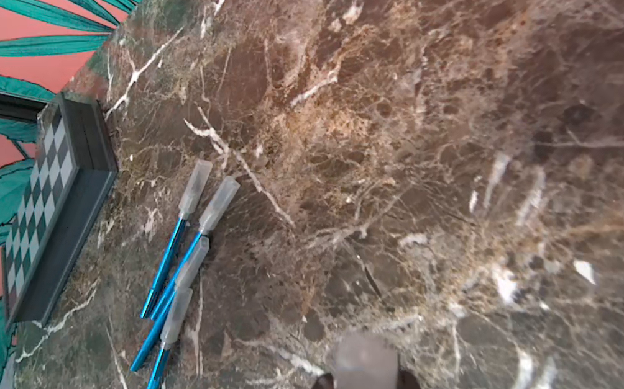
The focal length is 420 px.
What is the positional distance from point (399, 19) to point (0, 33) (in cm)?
58.5

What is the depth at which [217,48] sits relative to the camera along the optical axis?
1.148 feet

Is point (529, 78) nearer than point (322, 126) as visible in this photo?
Yes

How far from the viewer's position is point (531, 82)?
0.539 feet

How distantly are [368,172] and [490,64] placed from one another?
0.267 feet

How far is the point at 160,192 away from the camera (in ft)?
1.311

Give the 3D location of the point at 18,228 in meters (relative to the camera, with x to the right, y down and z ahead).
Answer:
(-0.368, 0.036, 0.586)

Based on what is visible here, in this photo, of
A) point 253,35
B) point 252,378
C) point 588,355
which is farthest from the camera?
point 253,35

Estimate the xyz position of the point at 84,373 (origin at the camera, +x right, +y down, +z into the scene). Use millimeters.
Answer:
(-230, 168, 480)

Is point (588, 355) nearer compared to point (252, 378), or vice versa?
point (588, 355)

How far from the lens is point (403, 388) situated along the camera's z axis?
0.286 ft

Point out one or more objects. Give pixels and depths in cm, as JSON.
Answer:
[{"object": "checkered board", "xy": [47, 216], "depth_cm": 49.8}]

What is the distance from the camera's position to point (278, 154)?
282 mm

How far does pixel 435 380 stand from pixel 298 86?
178mm

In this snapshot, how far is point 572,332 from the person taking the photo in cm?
15.0

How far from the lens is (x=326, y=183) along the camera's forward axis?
0.247 meters

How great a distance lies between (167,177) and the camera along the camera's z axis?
0.390 m

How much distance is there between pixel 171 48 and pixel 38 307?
0.351m
